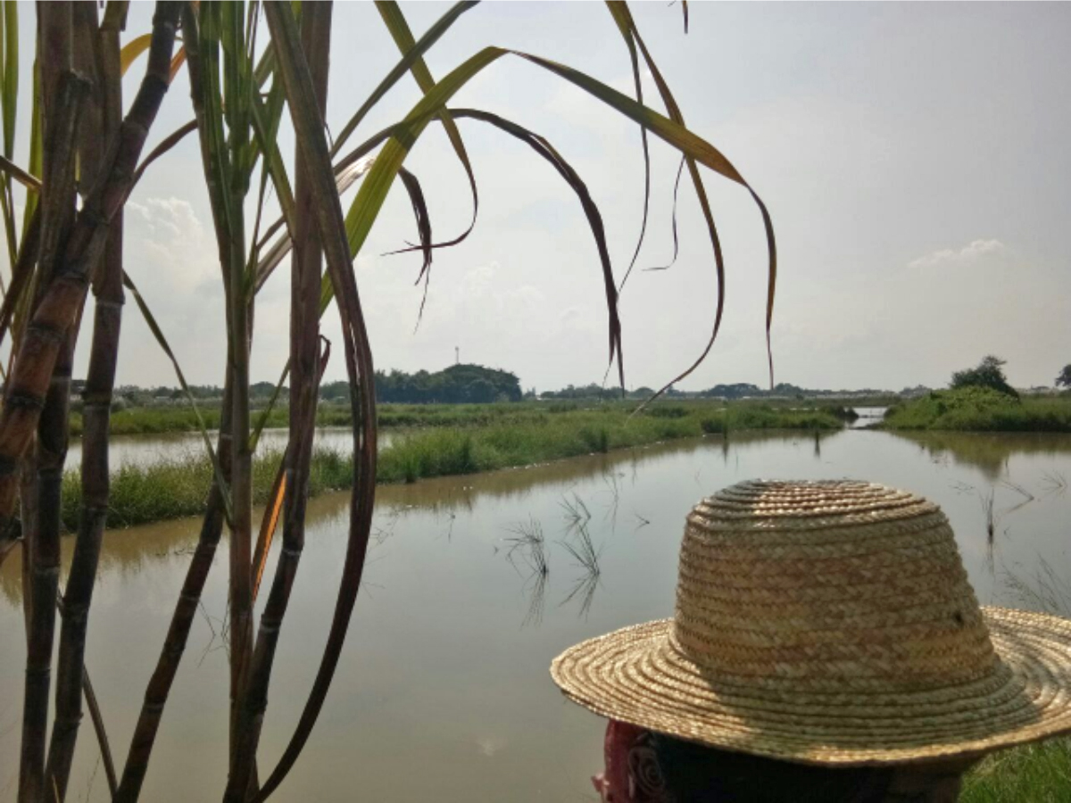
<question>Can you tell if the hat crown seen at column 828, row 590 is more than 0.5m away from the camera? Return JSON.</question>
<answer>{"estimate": true}</answer>
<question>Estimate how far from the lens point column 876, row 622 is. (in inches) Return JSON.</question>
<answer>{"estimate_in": 32.4}</answer>
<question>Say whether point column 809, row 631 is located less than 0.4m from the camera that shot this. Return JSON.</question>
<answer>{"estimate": false}</answer>
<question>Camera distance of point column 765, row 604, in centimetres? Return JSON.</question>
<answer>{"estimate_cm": 82.9}</answer>
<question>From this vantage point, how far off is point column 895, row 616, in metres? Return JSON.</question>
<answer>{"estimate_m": 0.824}</answer>
